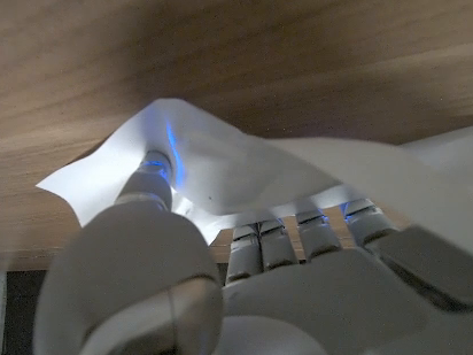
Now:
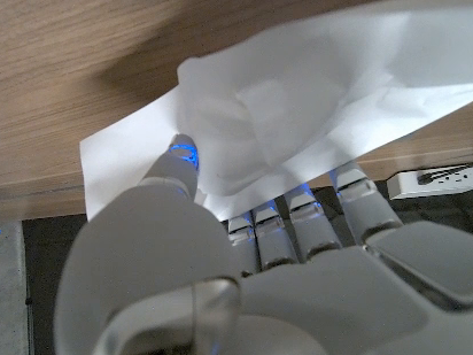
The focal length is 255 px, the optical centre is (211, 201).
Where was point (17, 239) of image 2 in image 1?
[0, 289]
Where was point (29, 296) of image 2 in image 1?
[4, 353]
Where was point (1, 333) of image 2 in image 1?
out of view
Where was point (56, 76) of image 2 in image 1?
[45, 209]
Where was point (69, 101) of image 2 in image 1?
[57, 220]
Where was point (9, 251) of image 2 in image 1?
out of view
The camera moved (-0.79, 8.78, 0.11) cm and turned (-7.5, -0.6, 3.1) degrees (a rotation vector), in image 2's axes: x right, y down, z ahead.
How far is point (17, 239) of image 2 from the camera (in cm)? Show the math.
Match in image 1: (0, 289)
Lens distortion: small, but non-square pixels can throw off triangulation
Depth by eye ≈ 109.2 cm
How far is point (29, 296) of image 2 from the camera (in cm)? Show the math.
Match in image 1: (4, 353)
Lens distortion: small, but non-square pixels can throw off triangulation
Depth by eye ≈ 108.4 cm
